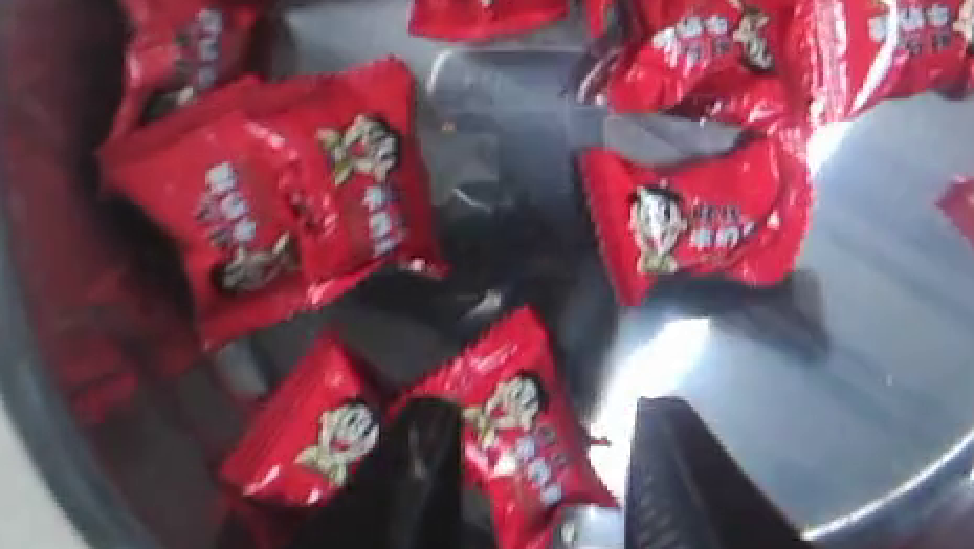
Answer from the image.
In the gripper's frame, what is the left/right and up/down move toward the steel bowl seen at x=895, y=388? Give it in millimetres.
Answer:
Right: 69 millimetres; down: 35 millimetres.
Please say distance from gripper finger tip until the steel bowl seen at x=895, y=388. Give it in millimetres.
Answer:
109 millimetres.
